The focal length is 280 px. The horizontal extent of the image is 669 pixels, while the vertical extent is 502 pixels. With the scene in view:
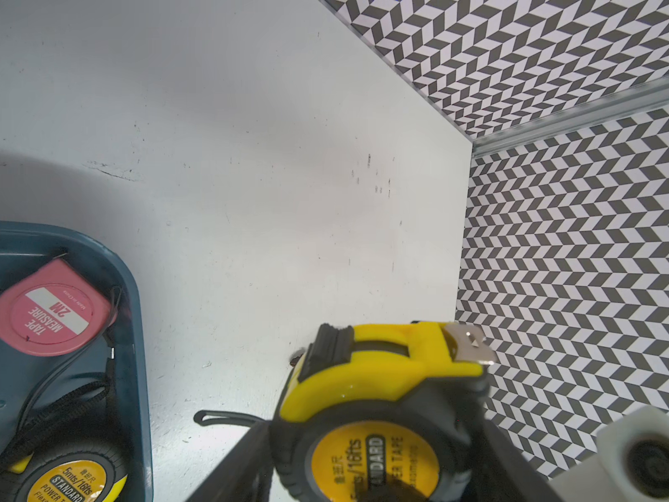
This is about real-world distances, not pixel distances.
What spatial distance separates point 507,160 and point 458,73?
0.847ft

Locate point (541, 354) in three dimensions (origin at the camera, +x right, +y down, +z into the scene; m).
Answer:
(0.445, 0.208, 0.566)

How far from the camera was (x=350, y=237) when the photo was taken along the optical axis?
1.504 feet

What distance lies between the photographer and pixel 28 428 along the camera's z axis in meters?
0.24

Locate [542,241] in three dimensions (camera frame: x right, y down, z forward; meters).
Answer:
(0.459, -0.020, 0.590)

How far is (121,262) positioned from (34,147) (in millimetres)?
122

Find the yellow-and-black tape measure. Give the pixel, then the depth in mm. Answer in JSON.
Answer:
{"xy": [372, 390], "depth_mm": 83}

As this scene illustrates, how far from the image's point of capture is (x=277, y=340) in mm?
380

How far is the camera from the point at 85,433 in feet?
0.79

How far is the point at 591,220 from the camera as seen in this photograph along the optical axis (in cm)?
52.9

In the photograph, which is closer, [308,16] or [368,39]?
[308,16]

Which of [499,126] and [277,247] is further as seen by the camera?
[499,126]

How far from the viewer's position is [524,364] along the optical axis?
58.9cm

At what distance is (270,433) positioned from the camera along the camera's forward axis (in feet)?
0.29

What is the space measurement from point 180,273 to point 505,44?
1.879 ft

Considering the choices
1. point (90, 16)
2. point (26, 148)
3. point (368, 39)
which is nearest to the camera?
point (26, 148)

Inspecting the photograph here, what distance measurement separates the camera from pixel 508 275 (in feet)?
2.08

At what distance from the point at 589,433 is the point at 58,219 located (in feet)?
2.73
